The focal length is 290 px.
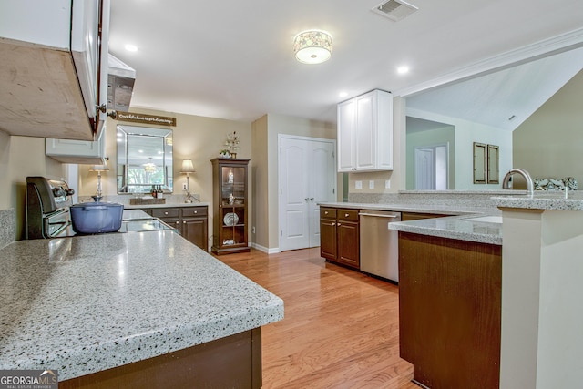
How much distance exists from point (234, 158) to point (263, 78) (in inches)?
71.0

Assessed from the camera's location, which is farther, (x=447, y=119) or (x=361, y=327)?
(x=447, y=119)

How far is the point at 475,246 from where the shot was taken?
1.32 m

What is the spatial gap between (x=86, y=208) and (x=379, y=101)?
335cm

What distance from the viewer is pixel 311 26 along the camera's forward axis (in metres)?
2.26

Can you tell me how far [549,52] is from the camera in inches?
98.0

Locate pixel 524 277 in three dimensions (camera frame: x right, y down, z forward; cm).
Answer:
(94, 33, 115)

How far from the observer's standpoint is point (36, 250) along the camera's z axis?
3.41 ft

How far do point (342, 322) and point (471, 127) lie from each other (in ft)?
17.0

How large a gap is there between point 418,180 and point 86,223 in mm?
6346

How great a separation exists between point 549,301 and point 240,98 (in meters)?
3.81

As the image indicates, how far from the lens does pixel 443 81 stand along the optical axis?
10.6 ft

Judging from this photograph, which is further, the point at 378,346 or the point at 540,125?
the point at 540,125

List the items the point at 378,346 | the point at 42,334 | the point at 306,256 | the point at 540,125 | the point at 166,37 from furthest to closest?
1. the point at 540,125
2. the point at 306,256
3. the point at 166,37
4. the point at 378,346
5. the point at 42,334

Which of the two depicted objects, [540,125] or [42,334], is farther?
[540,125]

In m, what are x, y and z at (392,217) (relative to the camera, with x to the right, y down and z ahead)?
(1.09, 0.25, 3.08)

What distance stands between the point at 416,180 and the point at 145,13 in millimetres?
5880

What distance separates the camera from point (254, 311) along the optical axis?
51 centimetres

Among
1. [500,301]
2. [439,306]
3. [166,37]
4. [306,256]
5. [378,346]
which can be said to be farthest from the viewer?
[306,256]

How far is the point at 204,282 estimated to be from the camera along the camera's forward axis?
66cm

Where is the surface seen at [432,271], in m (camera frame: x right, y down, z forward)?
(0.74, 0.40, 1.50)

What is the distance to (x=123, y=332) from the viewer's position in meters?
0.42

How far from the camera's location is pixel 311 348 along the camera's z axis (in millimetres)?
1908
